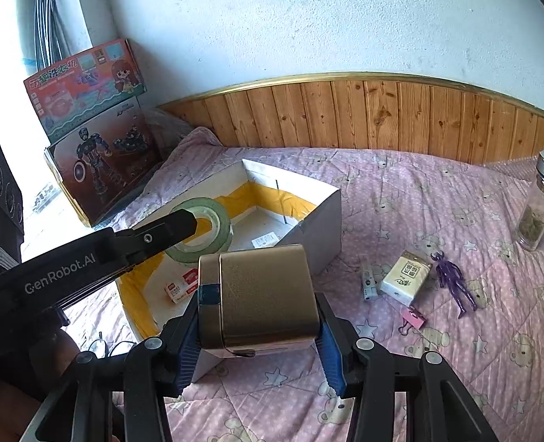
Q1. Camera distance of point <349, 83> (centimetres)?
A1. 55.5 cm

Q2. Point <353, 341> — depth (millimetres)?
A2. 78 mm

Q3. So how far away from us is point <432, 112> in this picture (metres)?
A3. 0.492 m

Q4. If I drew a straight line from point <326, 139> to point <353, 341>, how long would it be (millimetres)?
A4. 696 mm

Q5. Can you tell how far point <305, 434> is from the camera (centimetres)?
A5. 18.5 cm

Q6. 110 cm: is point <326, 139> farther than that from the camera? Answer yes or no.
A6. no

